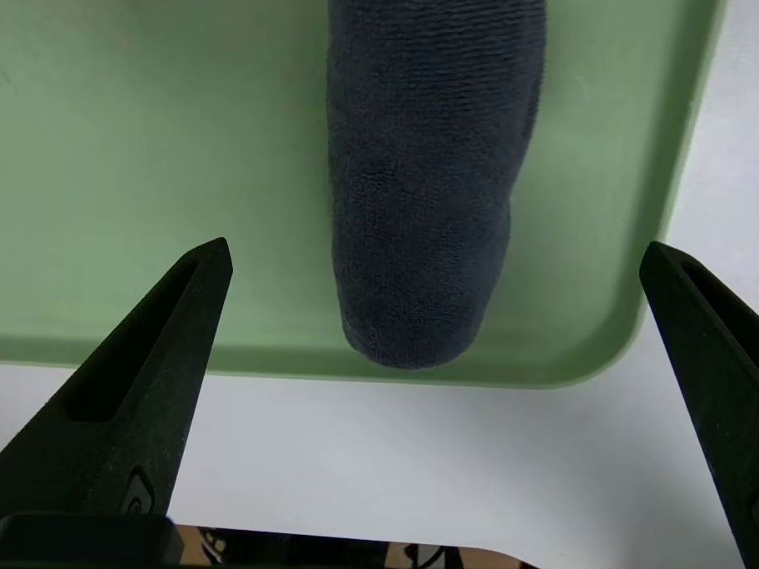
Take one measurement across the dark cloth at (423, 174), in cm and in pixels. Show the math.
True span ~ 5.2 cm
Endpoints: (329, 174), (518, 174)
Span in pixels = 518 - 329 = 189 px
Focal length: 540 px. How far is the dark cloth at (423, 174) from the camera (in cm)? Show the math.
Distance from the camera = focal length * true span / span in pixels = 540 * 5.2 / 189 = 14.9 cm
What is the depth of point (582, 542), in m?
0.285
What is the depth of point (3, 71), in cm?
18.2
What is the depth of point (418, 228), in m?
0.146
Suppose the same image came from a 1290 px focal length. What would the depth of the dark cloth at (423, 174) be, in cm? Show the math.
Distance from the camera = focal length * true span / span in pixels = 1290 * 5.2 / 189 = 35.5 cm
